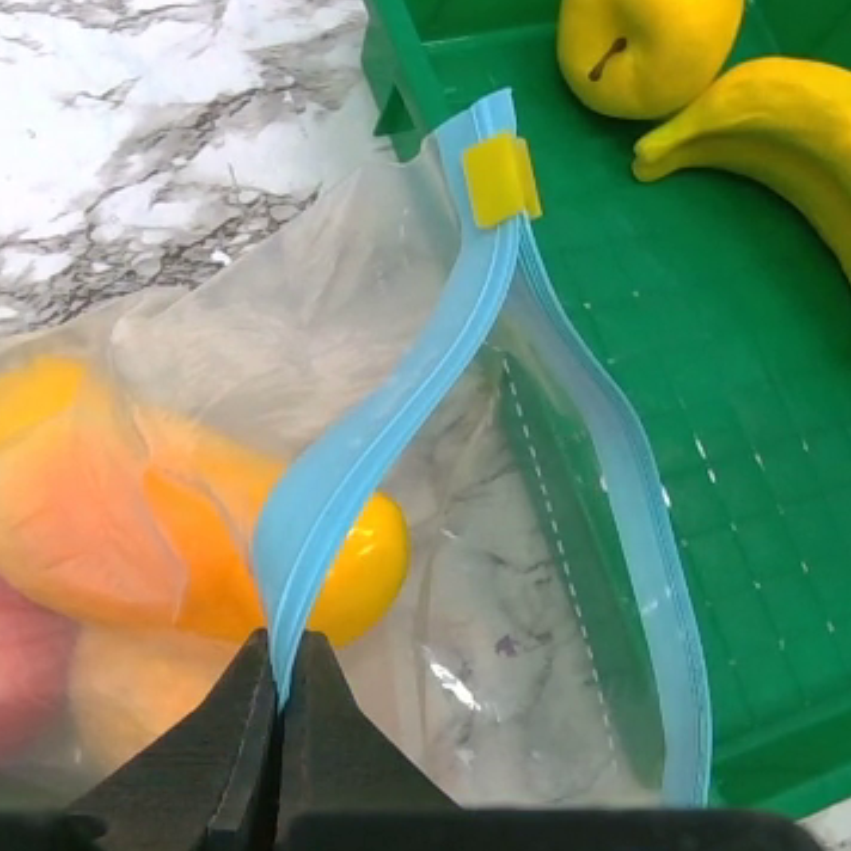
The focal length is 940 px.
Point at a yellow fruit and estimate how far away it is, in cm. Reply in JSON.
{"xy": [651, 17], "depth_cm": 37.6}
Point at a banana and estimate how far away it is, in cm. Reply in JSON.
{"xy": [806, 127], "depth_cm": 38.9}
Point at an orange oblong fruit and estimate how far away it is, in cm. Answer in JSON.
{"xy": [115, 510], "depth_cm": 24.6}
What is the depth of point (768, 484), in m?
0.410
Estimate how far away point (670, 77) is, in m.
0.390
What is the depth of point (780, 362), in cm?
42.6
